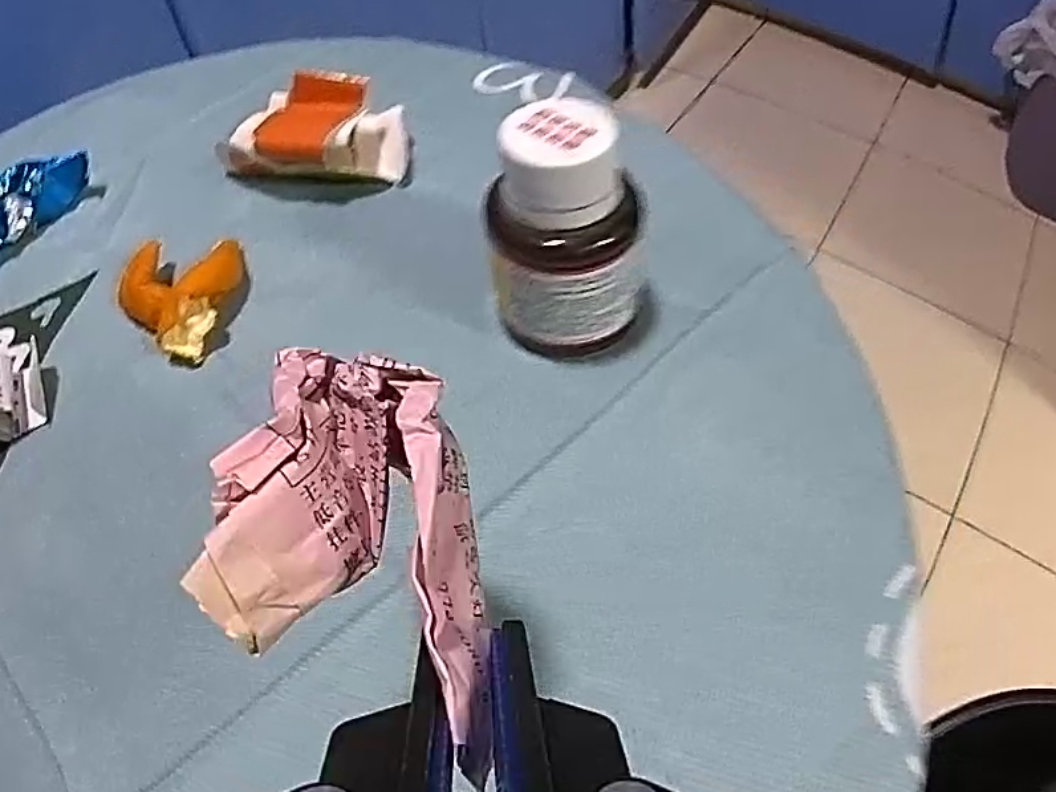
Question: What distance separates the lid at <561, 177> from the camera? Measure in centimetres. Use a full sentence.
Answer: From where the picture was taken, the lid at <561, 177> is about 19.0 cm away.

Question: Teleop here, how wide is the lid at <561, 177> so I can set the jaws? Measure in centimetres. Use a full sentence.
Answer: A gripper closing on the lid at <561, 177> needs an opening of about 2.9 cm.

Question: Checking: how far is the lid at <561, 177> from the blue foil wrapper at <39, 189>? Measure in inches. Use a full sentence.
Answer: The Euclidean distance from the lid at <561, 177> to the blue foil wrapper at <39, 189> measures 9.6 in.

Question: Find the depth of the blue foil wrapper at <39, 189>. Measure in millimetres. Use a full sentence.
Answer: Measured from the camera, the blue foil wrapper at <39, 189> is 308 mm away.

